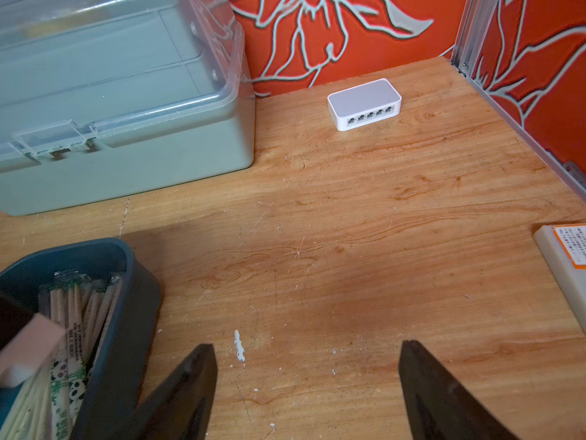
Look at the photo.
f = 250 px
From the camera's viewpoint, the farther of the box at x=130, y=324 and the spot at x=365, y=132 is the spot at x=365, y=132.
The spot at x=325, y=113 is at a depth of 41.8 centimetres.
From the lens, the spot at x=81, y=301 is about 29.8 centimetres away.
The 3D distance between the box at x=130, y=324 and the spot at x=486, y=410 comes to 26.5 centimetres.
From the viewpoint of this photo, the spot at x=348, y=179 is 32.8 centimetres away.
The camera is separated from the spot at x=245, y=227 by 32.1 centimetres.
